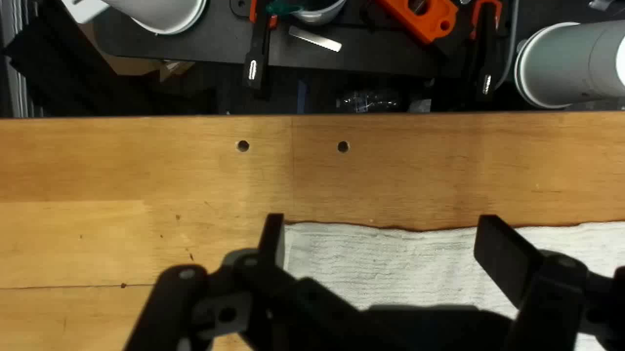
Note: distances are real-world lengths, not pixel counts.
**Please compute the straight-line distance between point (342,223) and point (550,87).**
around 253 mm

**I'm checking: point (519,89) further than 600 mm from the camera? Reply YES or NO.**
NO

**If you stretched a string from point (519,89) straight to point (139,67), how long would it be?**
around 739 mm

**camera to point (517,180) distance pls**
around 290 mm

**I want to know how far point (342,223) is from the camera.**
around 294 mm

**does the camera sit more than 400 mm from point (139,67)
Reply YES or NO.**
YES

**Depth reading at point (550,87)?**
around 355 mm

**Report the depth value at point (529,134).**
around 282 mm

